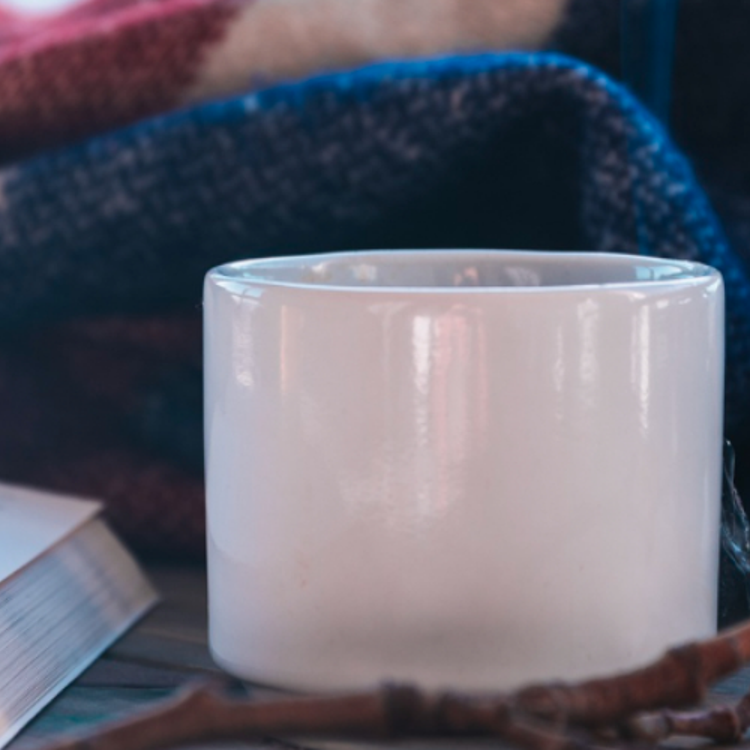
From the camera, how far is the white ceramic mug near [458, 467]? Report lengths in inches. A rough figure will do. 12 inches.
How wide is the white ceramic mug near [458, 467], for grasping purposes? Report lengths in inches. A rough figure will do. 3 inches.
